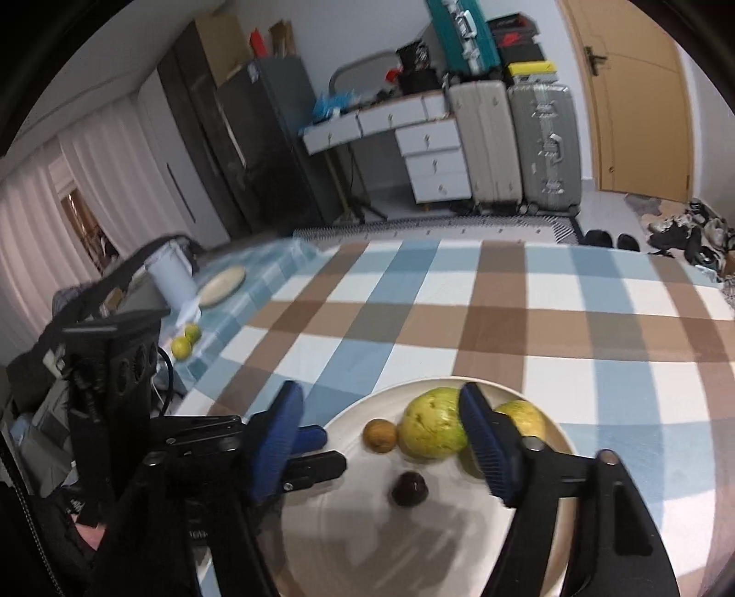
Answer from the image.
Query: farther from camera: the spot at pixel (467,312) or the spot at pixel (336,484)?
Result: the spot at pixel (467,312)
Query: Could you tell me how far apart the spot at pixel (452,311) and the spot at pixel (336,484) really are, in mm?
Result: around 215 mm
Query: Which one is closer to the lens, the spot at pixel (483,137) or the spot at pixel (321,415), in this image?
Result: the spot at pixel (321,415)
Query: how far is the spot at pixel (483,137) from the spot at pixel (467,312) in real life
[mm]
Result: around 1412 mm
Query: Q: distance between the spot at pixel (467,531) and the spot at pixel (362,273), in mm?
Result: around 370 mm
